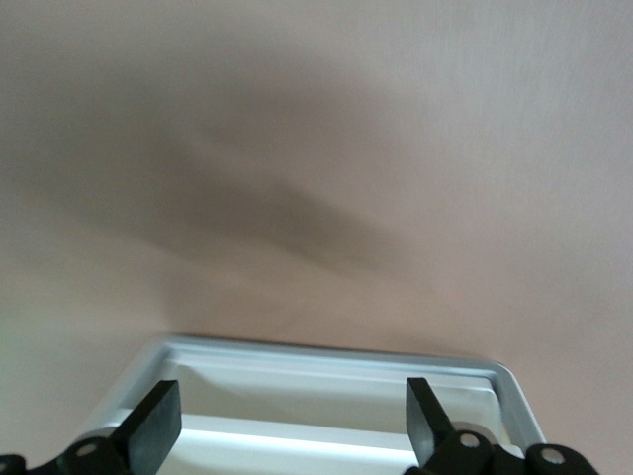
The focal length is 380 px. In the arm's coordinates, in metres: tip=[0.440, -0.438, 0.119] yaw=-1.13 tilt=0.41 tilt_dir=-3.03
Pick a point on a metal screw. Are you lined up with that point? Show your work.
Metal screw: pixel (550, 454)
Spot straight below the gripper: (329, 247)
Gap right in the image: about 0.077 m
Gap up in the image: about 0.038 m, ignoring height (the point only appears below the landing spot because of the viewpoint)
Image right, in the arm's axes = (cos(yaw), sin(yaw)) = (cos(-1.13), sin(-1.13)) = (0.427, -0.904)
Image up, in the arm's axes = (-sin(yaw), cos(yaw)) = (0.904, 0.427)
Move = gap right * image right + gap up * image up = 0.077 * (0.427, -0.904) + 0.038 * (0.904, 0.427) = (0.067, -0.053) m
New position = tip + move = (0.440, -0.438) + (0.067, -0.053) = (0.507, -0.491) m
Length of the move = sqrt(0.067^2 + (-0.053)^2) = 0.085 m
Lined up (within 0.02 m)? 0.085 >= 0.02, so no
